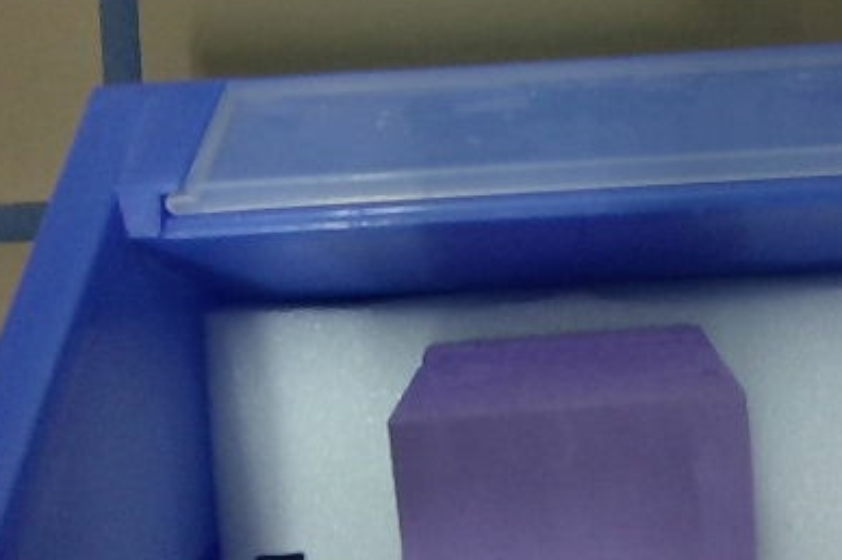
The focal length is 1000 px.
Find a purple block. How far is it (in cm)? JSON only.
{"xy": [580, 541], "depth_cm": 17.0}
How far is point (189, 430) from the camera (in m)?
0.218
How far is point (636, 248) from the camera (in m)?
0.209
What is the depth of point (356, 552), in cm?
22.7
